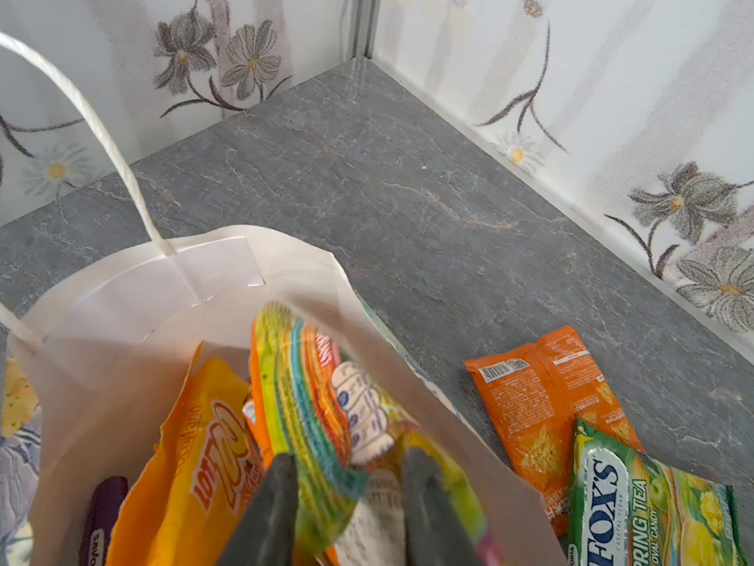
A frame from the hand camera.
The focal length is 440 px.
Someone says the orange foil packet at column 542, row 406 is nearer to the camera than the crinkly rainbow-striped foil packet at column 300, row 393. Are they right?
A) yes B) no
B
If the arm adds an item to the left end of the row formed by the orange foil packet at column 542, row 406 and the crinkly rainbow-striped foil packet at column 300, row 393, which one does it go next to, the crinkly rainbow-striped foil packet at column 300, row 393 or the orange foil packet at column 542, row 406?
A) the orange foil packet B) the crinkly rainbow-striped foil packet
B
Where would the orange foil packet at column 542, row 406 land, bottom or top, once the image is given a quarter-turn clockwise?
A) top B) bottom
B
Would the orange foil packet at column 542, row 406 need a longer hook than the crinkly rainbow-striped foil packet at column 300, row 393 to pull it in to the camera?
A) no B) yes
B
